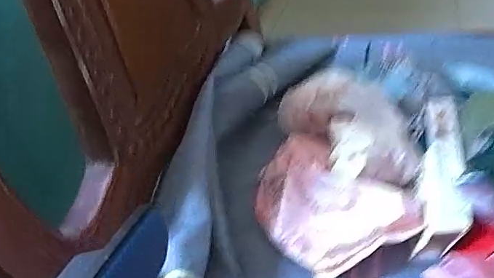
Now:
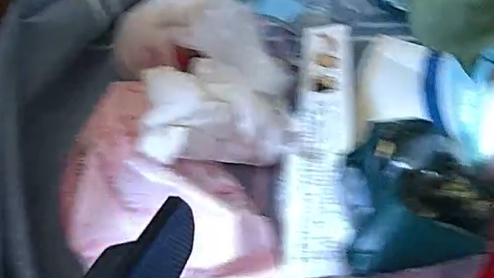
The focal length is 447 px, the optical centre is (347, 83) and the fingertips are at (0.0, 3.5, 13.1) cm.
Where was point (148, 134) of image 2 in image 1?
[338, 160]
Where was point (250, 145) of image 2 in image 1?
[397, 171]
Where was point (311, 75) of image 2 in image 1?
[433, 129]
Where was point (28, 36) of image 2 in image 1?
[217, 100]
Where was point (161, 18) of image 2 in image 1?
[318, 92]
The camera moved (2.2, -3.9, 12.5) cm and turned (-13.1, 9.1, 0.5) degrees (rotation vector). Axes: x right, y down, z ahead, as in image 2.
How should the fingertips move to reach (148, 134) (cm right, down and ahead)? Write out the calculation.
In image 1: (338, 160)
Lens distortion: too large to triangulate
Depth ~ 19.0 cm
Right of the camera ~ -9.1 cm
Down from the camera ~ 2.4 cm
Offset = (right, down, depth) - fingertips = (-9.1, 2.4, 19.0) - (0.0, 3.5, 13.1) = (-9.1, -1.1, 5.9) cm
Between the fingers? no
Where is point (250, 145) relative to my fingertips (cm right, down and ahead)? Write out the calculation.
In image 1: (397, 171)
Lens distortion: small
Corrected for the turn = (397, 171) rotated by (13.1, -9.1, -0.5) degrees = (326, 67)
Parallax in y = 67 - 145 = -78 px
Pixels from centre = 67 - 83 = -16 px
Depth = (focal length * move down - pixels from centre * move ahead) / parallax = (447 * (-3.9) - (-16) * 12.5) / (-78) = (-1743.3 - (-200)) / (-78) = -1543.3 / (-78) = 19.8 cm
Right of the camera = (x - centre x) * depth / focal length = (250 - 347) * 19.8 / 447 = -4.3 cm
Down from the camera = (y - centre y) * depth / focal length = (145 - 83) * 19.8 / 447 = 2.7 cm
Offset = (right, down, depth) - fingertips = (-4.3, 2.7, 19.8) - (0.0, 3.5, 13.1) = (-4.3, -0.8, 6.7) cm
Between the fingers? no
